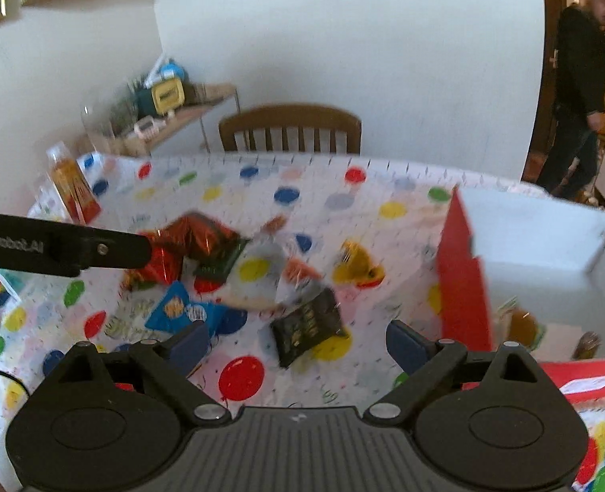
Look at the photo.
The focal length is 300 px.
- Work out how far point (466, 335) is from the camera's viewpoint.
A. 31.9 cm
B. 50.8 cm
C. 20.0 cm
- C.
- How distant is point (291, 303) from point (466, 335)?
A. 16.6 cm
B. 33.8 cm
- A.
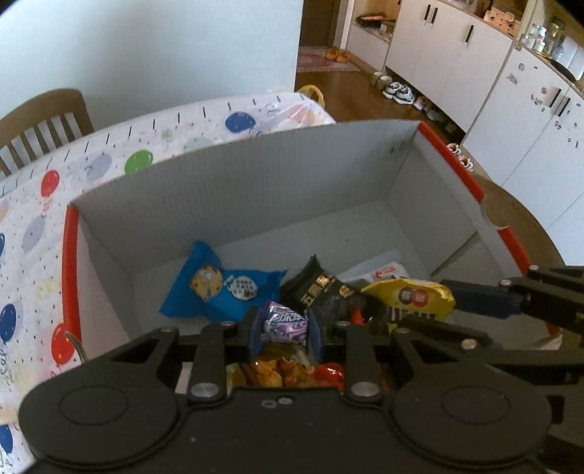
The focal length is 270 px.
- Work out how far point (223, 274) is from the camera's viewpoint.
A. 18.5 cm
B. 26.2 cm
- A.
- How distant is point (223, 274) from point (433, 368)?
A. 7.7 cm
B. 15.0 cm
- B.
